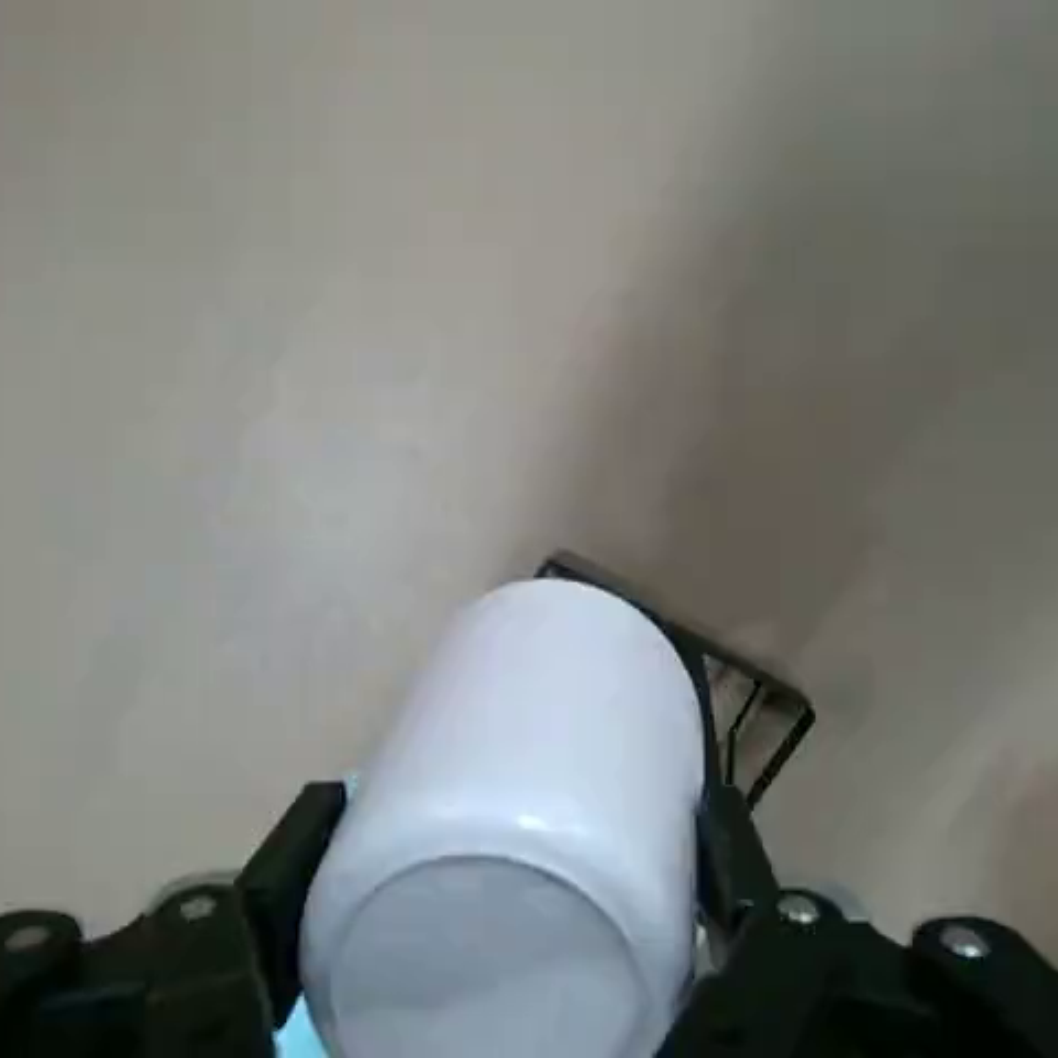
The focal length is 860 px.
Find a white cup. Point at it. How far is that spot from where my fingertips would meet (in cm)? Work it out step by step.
Where the fingertips would meet: pixel (527, 818), depth ≈ 15.6 cm
White cup: pixel (503, 898), depth ≈ 11.7 cm
Ahead = object depth - fingertip depth = 11.7 - 15.6 = -3.9 cm
Right of the fingertips ≈ -0.1 cm
Down from the fingertips ≈ -0.2 cm
Straight-line distance = √(ahead² + right² + down²) = √((-3.9)² + (-0.1)² + (-0.2)²) = 3.9 cm
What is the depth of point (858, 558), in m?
0.357
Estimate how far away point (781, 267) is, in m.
0.334
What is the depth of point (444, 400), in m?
0.353
